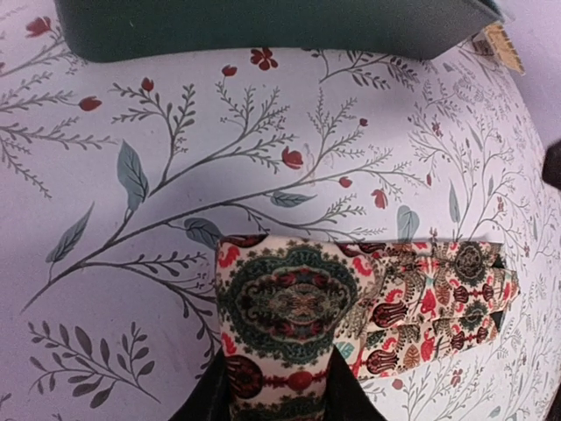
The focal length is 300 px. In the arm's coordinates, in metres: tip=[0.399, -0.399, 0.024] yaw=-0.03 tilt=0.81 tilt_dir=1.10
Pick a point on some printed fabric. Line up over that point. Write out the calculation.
Printed fabric: pixel (398, 307)
Spot straight below the gripper: (257, 346)
Error right in the image ≈ 0.067 m
Error up in the image ≈ 0.013 m
Image right, in the arm's axes = (cos(yaw), sin(yaw)) = (cos(-0.03), sin(-0.03)) = (1.000, -0.030)
Image up, in the arm's axes = (-sin(yaw), cos(yaw)) = (0.030, 1.000)
Move = error right · image right + error up · image up = 0.067 · (1.000, -0.030) + 0.013 · (0.030, 1.000) = (0.067, 0.011) m
Target = tip + move = (0.399, -0.399) + (0.067, 0.011) = (0.466, -0.388) m
Distance to move = √(0.067² + 0.011²) = 0.068 m
Lined up to begin with (within 0.02 m)? 0.068 ≥ 0.02, so no
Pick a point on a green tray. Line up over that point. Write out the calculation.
Green tray: pixel (103, 30)
Spot straight below the gripper: (257, 346)
Error right in the image ≈ -0.077 m
Error up in the image ≈ 0.116 m
Image right, in the arm's axes = (cos(yaw), sin(yaw)) = (cos(-0.03), sin(-0.03)) = (1.000, -0.030)
Image up, in the arm's axes = (-sin(yaw), cos(yaw)) = (0.030, 1.000)
Move = error right · image right + error up · image up = -0.077 · (1.000, -0.030) + 0.116 · (0.030, 1.000) = (-0.074, 0.118) m
Target = tip + move = (0.399, -0.399) + (-0.074, 0.118) = (0.325, -0.281) m
Distance to move = √((-0.074)² + 0.118²) = 0.139 m
Lined up to begin with (within 0.02 m)? 0.139 ≥ 0.02, so no
